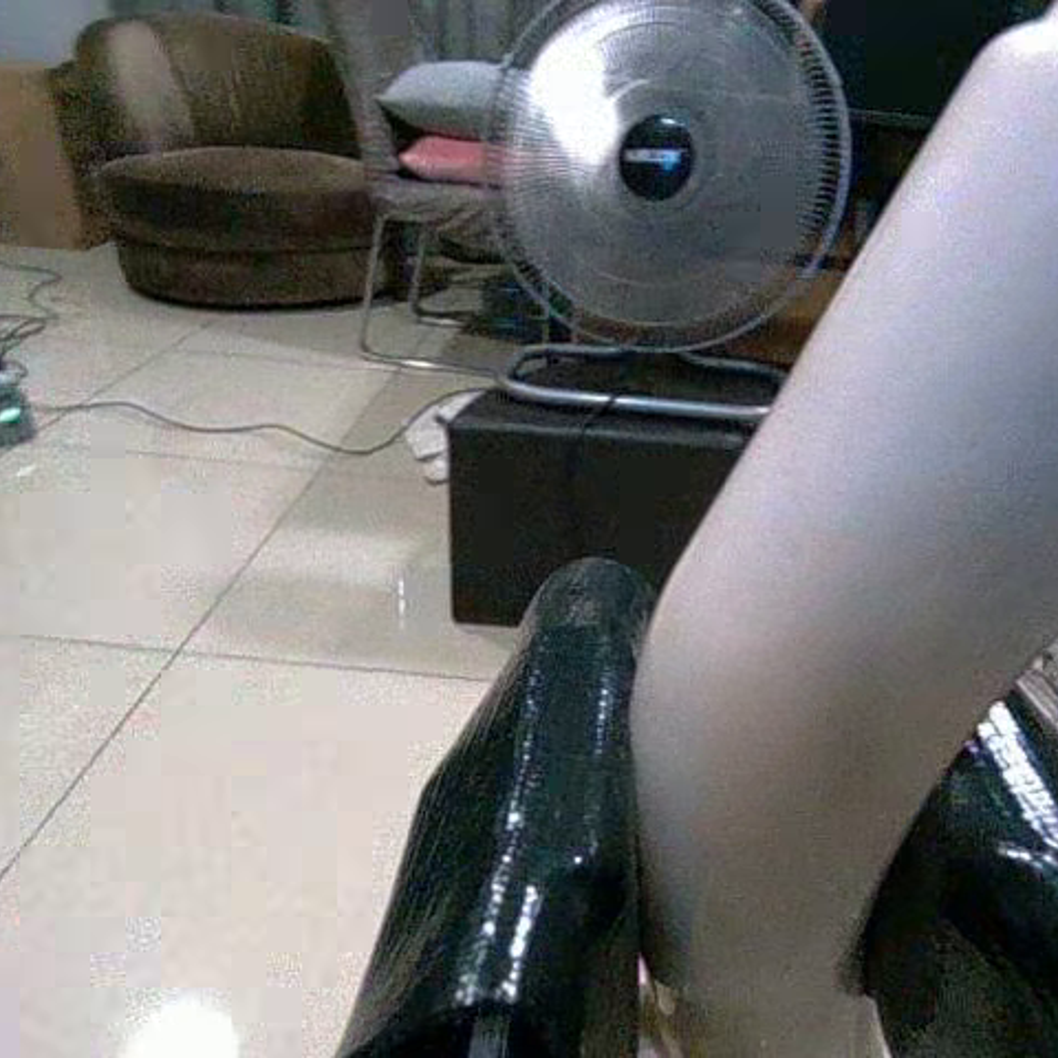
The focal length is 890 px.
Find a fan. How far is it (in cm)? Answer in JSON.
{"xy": [666, 155], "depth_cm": 99.3}
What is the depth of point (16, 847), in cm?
82.2
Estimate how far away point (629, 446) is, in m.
1.040
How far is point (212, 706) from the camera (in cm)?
98.6
